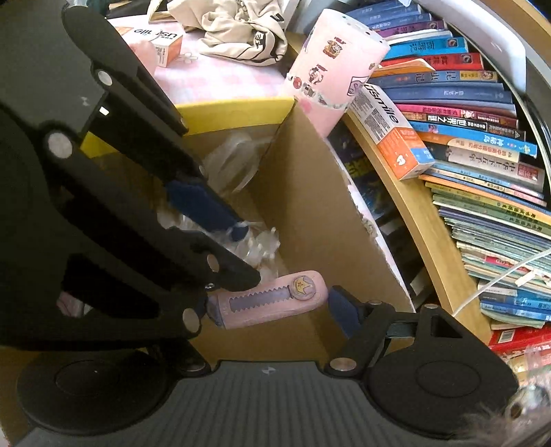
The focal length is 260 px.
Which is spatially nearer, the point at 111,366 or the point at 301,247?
the point at 111,366

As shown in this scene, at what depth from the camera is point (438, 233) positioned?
28.1cm

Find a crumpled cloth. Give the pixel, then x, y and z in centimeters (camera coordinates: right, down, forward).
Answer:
(240,31), at (-4.4, -32.8, 33.1)

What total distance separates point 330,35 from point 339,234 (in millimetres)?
194

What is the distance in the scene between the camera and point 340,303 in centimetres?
11.9

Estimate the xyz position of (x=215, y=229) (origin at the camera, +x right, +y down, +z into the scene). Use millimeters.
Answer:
(-25, 0, 125)

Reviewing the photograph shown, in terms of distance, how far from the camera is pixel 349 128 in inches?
12.71

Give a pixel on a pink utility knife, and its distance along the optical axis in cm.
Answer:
[275, 299], 13.7 cm

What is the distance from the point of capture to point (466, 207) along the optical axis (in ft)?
0.847

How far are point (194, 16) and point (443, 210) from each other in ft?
1.687

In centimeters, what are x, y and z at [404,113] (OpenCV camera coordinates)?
(19.6, -16.6, 30.3)

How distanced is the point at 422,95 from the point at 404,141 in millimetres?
88

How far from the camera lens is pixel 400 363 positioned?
0.172ft

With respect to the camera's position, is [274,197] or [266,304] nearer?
[266,304]

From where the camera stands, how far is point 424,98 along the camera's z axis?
26.9cm

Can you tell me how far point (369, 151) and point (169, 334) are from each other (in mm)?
323

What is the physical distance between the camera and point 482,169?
0.749 ft

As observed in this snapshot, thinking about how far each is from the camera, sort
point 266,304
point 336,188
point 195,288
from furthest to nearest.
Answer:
point 336,188 > point 266,304 > point 195,288

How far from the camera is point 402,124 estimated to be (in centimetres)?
28.5

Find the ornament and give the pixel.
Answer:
[263,240]
